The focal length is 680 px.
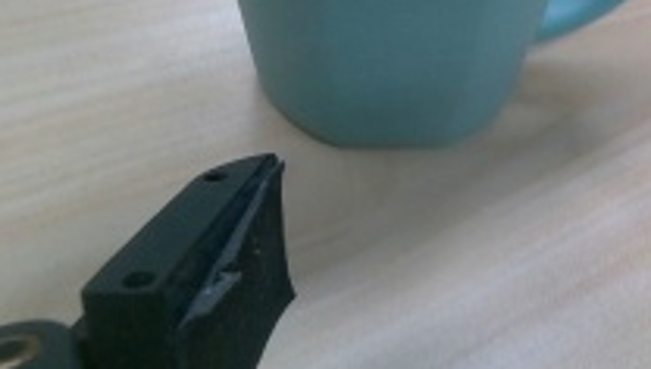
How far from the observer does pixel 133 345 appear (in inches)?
2.76

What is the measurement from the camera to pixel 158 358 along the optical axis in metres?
0.070

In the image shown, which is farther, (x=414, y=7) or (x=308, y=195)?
(x=308, y=195)

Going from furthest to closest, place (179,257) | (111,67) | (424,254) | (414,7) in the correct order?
(111,67), (424,254), (414,7), (179,257)

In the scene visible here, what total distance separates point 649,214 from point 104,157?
13.3 centimetres

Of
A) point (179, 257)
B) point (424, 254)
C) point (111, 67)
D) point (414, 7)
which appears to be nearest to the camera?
point (179, 257)

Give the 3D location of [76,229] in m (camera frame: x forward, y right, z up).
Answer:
(0.159, -0.052, -0.009)

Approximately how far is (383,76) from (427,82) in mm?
10

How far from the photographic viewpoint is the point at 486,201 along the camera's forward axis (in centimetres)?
16.2

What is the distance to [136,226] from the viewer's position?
0.523ft

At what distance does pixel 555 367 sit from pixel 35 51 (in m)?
0.153

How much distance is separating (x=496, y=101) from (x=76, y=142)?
4.00 inches

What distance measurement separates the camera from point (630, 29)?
8.03 inches

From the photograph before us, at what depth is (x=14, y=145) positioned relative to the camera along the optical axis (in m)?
0.173

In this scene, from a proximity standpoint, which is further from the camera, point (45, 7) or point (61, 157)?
point (45, 7)

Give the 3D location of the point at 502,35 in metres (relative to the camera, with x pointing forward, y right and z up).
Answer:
(0.143, 0.039, 0.033)

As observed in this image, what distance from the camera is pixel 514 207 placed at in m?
0.161

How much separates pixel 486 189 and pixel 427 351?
0.046 metres

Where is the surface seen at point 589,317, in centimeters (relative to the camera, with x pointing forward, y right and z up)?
(14.3, 5.8, -3.0)

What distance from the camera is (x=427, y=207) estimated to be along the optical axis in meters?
0.161

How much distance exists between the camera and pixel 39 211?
16.2 centimetres

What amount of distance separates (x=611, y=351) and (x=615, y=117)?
0.236 feet

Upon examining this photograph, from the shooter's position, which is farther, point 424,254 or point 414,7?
point 424,254
